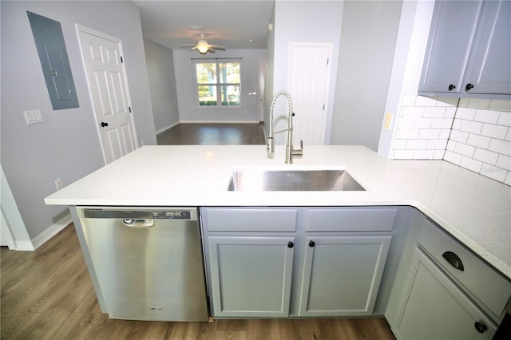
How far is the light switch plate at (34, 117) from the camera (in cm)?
207.0
